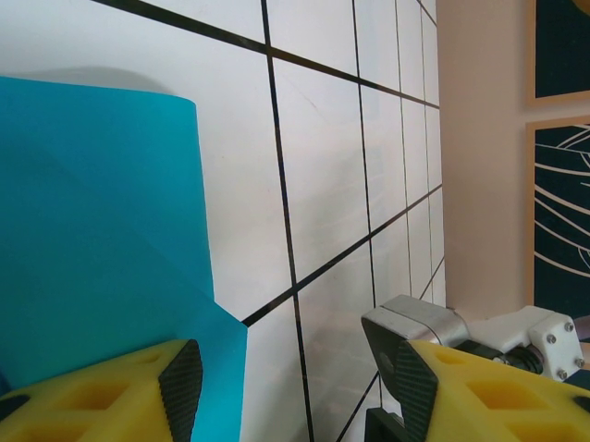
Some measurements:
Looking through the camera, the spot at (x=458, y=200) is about 0.545 metres away.
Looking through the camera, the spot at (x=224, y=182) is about 0.123 metres away.
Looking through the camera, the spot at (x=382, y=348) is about 0.152 metres away.
